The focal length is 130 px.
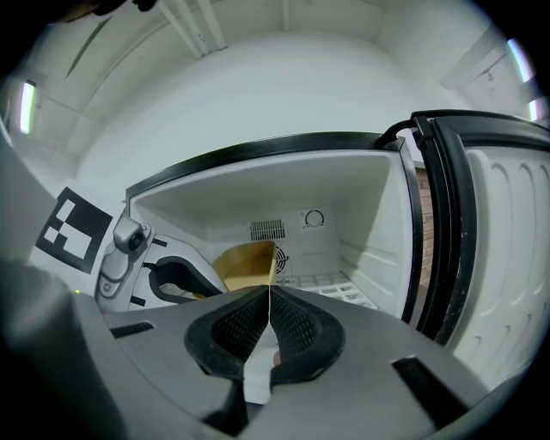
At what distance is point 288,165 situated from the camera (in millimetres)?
121

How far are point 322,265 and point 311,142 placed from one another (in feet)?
0.93

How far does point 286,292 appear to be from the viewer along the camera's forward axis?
0.09 m

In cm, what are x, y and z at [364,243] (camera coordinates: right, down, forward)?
(14.3, 3.6, 17.8)

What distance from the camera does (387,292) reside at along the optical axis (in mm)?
122

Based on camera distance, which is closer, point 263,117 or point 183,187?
point 183,187

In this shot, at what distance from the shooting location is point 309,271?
0.31 m

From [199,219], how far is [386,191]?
0.39 metres

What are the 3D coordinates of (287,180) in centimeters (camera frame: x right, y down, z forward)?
(1.6, -5.0, 15.4)

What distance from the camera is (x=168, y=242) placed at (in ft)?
0.40

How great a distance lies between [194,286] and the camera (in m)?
0.13

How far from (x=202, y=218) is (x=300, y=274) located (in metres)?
0.30

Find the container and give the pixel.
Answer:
(245, 262)

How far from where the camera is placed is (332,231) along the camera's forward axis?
0.30 meters

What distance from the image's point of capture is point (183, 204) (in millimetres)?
196

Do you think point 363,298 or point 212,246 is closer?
point 363,298

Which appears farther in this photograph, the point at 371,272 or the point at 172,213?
the point at 172,213

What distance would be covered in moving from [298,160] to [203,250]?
33.3 cm
